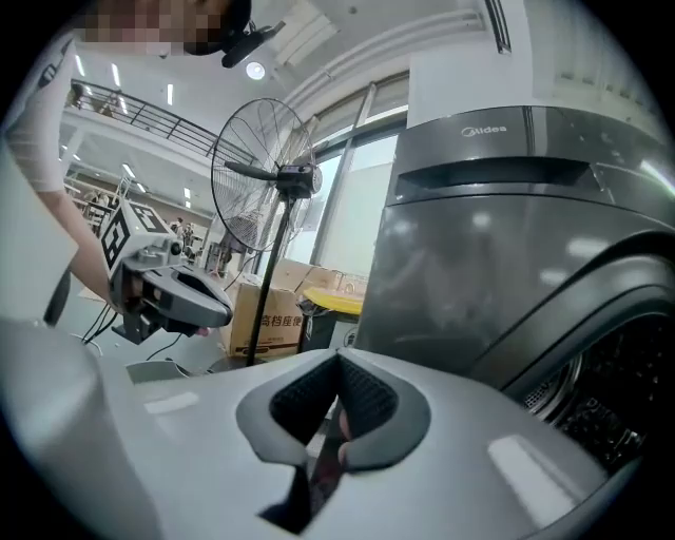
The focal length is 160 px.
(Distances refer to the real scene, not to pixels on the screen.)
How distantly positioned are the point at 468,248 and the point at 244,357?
3.678ft

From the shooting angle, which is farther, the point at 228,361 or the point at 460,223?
the point at 228,361

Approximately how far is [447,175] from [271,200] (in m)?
0.749

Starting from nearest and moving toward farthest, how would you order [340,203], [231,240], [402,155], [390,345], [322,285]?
1. [390,345]
2. [402,155]
3. [322,285]
4. [340,203]
5. [231,240]

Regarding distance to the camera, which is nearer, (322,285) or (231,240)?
(322,285)

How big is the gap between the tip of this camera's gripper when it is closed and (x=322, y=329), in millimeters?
578

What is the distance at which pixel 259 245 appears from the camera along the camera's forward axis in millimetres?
724

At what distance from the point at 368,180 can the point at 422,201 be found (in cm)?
170.1

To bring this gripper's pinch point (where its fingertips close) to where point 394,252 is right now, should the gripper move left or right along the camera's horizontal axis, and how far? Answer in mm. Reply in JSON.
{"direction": "right", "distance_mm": 60}

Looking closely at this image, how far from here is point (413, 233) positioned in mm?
130

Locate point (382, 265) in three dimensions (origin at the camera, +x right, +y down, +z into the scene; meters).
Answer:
(0.043, -0.005, 0.149)

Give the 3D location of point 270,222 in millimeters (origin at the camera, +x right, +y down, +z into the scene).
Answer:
(-324, -235, 728)

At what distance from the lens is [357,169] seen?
1713mm

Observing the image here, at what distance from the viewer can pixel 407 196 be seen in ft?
0.459

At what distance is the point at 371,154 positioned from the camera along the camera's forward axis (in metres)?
1.627

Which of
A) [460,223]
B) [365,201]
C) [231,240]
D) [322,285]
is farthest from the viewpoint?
[231,240]

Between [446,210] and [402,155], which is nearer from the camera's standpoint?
[446,210]

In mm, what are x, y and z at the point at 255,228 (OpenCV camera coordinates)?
(-371, -191, 673)

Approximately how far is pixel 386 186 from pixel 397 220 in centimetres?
151.7

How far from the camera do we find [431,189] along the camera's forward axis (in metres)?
0.125

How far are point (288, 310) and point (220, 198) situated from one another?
0.769 meters

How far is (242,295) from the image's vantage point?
31.80 inches

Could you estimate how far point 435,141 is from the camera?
0.126 meters

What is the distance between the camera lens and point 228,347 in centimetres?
79.4

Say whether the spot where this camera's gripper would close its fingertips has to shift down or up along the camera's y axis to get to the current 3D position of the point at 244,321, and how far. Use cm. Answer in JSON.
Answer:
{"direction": "down", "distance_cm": 24.1}

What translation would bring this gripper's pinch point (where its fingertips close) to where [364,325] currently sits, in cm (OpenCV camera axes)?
(3.3, 0.1, 4.4)

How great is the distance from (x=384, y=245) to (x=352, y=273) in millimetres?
1272
